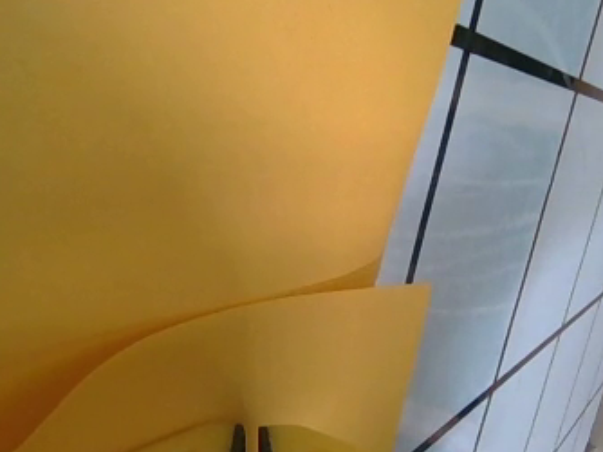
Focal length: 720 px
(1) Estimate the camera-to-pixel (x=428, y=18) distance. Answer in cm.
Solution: Pixel (x=428, y=18) is at a depth of 11.7 centimeters.
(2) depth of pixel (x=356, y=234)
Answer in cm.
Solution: Seen from the camera, pixel (x=356, y=234) lies at a depth of 11.5 centimeters.
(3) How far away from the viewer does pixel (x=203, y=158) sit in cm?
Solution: Pixel (x=203, y=158) has a depth from the camera of 7.9 centimeters.
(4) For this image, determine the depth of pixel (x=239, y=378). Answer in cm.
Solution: In camera coordinates, pixel (x=239, y=378) has a depth of 9.3 centimeters.
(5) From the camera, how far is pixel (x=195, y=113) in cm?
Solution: Pixel (x=195, y=113) appears at a camera distance of 7.6 centimeters.
